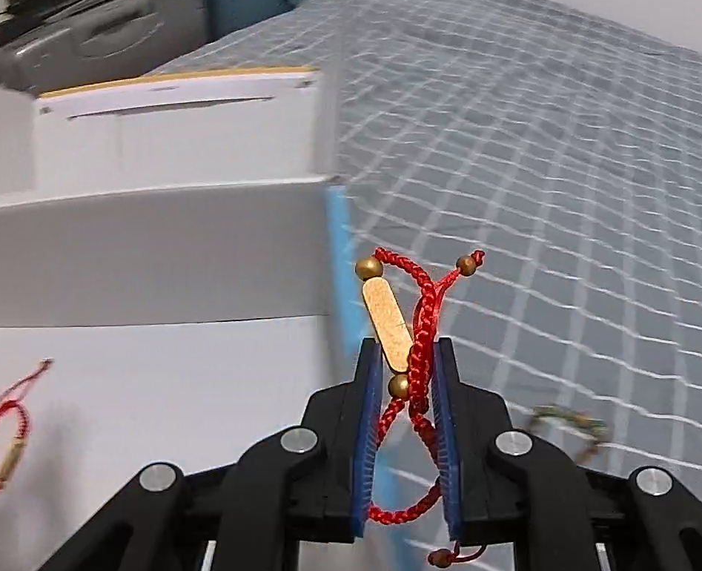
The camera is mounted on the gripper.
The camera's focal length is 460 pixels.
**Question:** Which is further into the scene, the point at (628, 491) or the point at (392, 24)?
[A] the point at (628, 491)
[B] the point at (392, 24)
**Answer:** B

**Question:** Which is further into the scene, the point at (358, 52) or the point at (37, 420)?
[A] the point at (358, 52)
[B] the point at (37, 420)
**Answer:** A

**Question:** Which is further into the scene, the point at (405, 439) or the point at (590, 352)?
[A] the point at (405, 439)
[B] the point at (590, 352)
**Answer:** B

